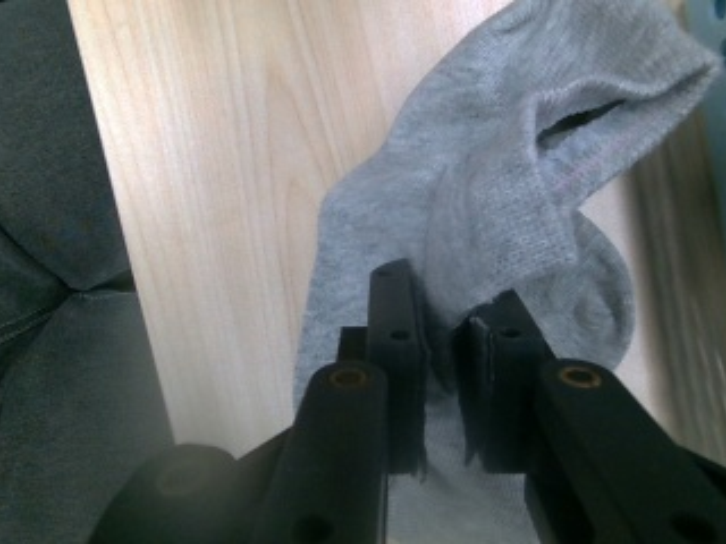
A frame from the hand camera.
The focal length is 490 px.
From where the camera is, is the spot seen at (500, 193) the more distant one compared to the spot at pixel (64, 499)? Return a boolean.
false
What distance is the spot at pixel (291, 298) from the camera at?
about 7.4 in
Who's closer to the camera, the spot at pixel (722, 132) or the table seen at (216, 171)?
the spot at pixel (722, 132)
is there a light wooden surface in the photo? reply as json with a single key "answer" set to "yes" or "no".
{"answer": "yes"}
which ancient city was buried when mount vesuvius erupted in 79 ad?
pompeii
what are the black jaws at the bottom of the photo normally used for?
they're used for gripping and picking things up.
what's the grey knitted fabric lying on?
a light wooden surface
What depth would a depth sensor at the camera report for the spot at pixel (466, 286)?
about 3.7 in
